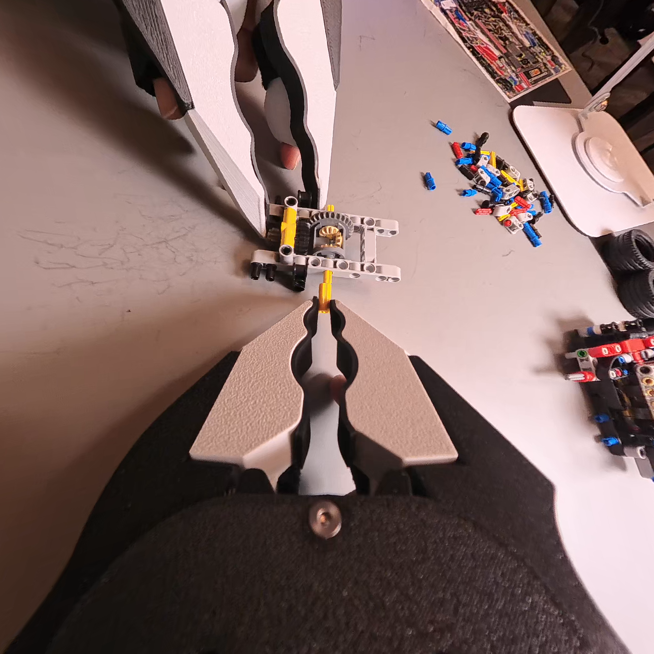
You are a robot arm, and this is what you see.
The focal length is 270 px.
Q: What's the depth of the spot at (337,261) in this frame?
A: ~0.16 m
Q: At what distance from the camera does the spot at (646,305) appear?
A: ~0.25 m
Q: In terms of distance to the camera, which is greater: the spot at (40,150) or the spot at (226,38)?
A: The spot at (40,150)
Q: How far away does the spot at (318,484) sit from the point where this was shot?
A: ~0.14 m
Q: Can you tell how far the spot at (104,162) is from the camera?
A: ~0.15 m
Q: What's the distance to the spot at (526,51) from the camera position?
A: ~0.36 m
